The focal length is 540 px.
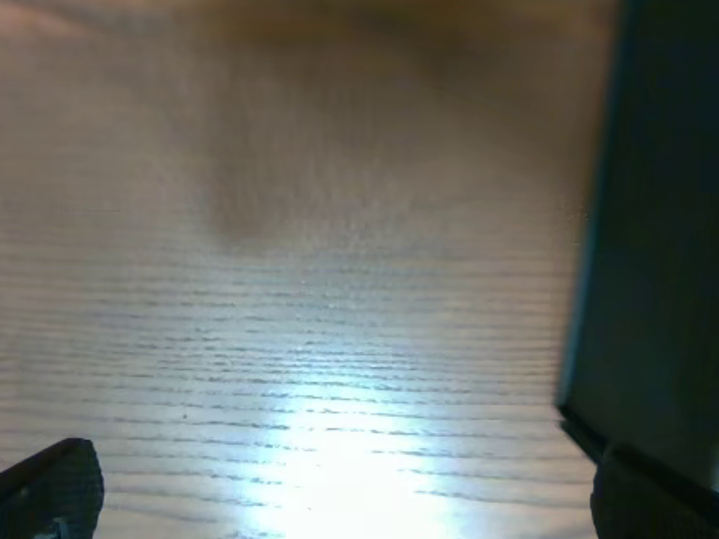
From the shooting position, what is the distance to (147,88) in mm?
177

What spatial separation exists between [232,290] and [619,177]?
13.7 centimetres

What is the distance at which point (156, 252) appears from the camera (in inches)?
7.35

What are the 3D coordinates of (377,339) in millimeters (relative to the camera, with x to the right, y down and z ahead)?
(7, 26, 198)

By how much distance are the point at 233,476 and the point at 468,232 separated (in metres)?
0.128

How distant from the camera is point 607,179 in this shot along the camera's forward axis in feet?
0.620

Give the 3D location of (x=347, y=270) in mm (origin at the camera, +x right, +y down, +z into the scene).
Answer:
(-4, 0, 193)

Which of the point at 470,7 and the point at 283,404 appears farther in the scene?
the point at 283,404

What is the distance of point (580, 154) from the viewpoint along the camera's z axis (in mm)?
191

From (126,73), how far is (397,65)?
90 mm

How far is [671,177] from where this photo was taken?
0.151m

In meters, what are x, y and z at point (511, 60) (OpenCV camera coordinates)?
(0.051, -0.071, 0.184)

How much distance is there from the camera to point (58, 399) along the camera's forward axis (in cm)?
19.3

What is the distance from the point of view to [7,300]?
186mm

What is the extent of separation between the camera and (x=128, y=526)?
8.05 inches

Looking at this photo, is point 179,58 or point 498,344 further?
point 498,344

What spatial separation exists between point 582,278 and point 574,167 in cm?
4.0

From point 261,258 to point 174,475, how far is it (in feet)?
0.300

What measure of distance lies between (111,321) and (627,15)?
207 millimetres

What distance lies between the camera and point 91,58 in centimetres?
17.4
